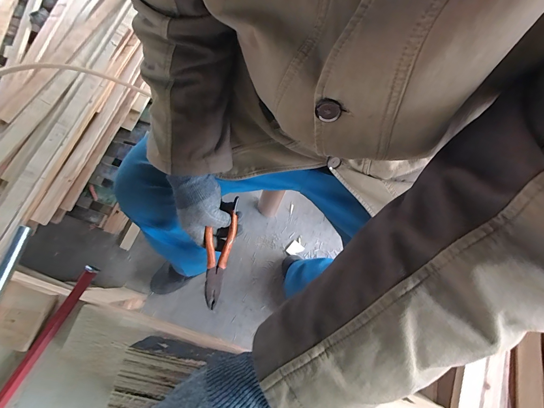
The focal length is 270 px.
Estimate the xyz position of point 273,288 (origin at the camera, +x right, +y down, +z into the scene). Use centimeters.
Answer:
(0.5, 28.4, 91.2)

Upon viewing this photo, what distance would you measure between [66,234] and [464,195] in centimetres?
110.7

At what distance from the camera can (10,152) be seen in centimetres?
82.7

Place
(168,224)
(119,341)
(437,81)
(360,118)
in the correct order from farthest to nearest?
(168,224) → (119,341) → (360,118) → (437,81)

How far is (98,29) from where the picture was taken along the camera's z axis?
935 mm

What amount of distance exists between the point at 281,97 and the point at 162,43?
7.84 inches

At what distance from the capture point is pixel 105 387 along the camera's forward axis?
308 millimetres

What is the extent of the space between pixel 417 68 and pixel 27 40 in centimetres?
134.1

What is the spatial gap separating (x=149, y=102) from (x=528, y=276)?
3.387ft

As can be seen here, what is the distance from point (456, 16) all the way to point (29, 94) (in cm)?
115.7

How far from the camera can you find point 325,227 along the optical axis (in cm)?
96.4

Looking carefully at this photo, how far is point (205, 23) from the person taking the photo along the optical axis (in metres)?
0.321

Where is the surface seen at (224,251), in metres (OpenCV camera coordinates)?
(-0.082, 0.082, 0.466)

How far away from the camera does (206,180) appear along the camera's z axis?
43.4 centimetres

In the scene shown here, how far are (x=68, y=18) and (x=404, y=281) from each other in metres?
1.342

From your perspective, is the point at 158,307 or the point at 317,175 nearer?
the point at 317,175

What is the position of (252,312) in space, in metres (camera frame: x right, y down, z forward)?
(-0.064, 0.356, 0.893)

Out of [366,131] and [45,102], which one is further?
[45,102]

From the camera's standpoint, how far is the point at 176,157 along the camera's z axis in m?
0.394

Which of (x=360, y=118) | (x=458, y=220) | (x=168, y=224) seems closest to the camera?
(x=458, y=220)

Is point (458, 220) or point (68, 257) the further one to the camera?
point (68, 257)

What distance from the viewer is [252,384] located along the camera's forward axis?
0.202 meters

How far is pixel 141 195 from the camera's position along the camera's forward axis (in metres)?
0.494
